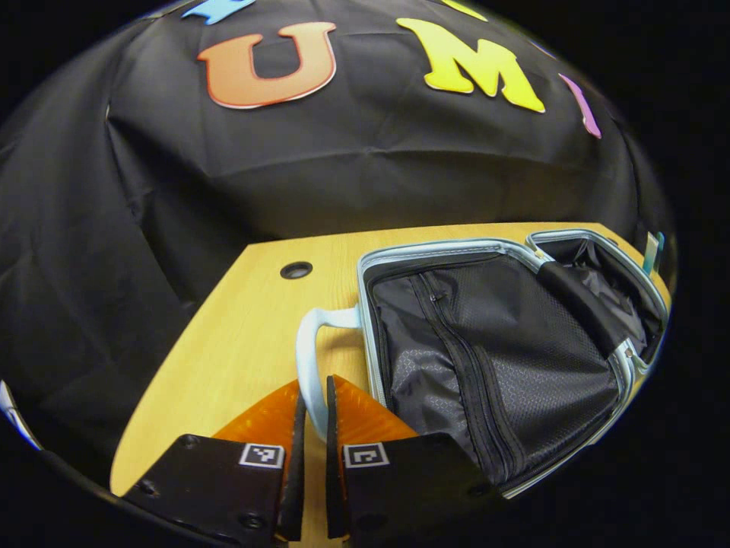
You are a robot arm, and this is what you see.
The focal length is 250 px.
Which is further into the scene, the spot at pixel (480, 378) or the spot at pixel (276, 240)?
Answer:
spot at pixel (276, 240)
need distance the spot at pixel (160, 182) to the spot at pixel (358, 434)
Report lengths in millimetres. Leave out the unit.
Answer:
573
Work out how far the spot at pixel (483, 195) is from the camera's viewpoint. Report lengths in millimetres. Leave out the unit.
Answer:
442
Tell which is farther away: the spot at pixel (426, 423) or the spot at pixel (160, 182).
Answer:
spot at pixel (160, 182)
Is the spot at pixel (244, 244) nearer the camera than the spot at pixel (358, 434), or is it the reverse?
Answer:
spot at pixel (358, 434)
